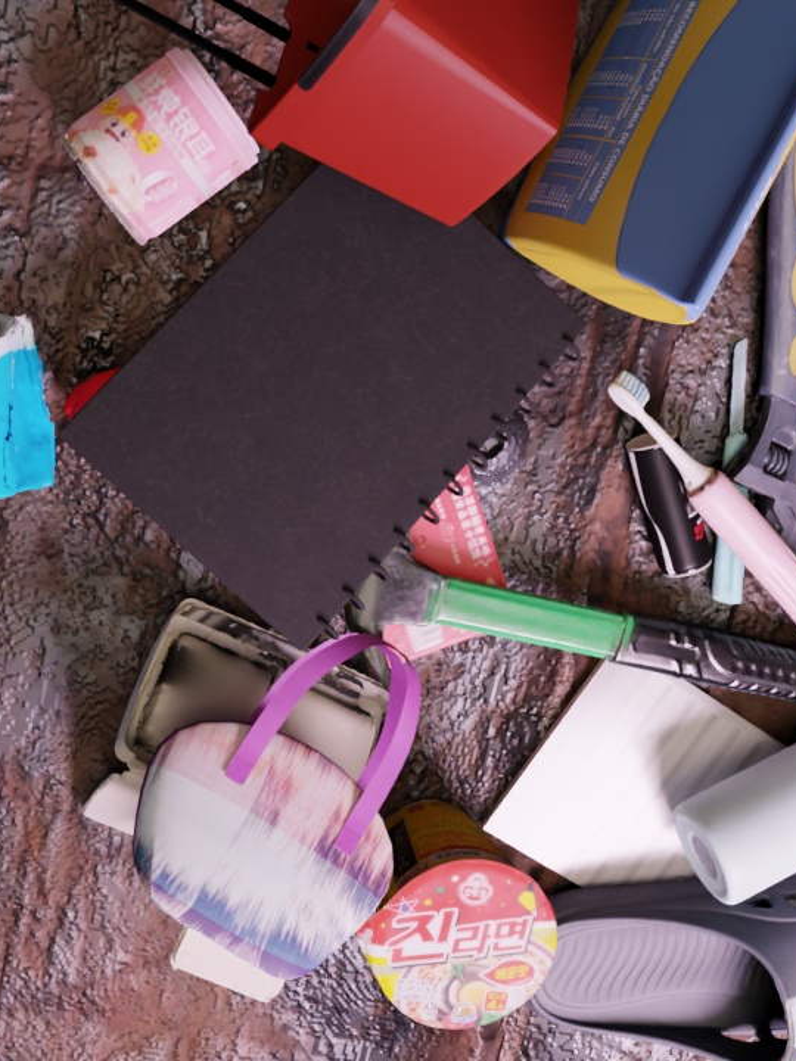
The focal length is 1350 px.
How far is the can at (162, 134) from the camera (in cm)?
66.9
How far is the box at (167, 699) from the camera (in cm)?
75.6
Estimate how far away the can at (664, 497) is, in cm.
77.7
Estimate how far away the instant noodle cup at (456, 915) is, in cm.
76.8
